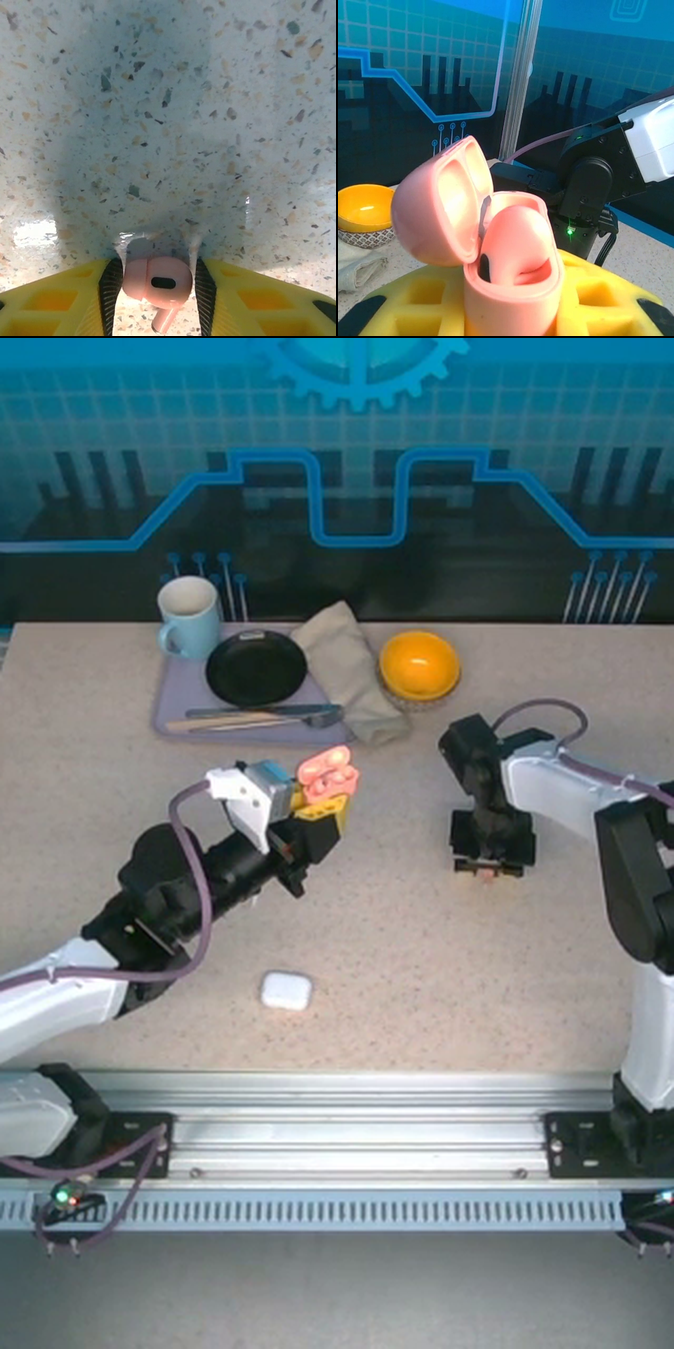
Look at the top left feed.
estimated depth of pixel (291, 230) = 9.1 cm.
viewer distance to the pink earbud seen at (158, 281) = 8.4 cm.
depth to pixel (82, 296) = 6.4 cm.
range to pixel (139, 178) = 8.0 cm.
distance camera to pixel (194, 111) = 7.4 cm.
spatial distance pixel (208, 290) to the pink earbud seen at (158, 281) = 1.6 cm.
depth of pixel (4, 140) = 7.2 cm.
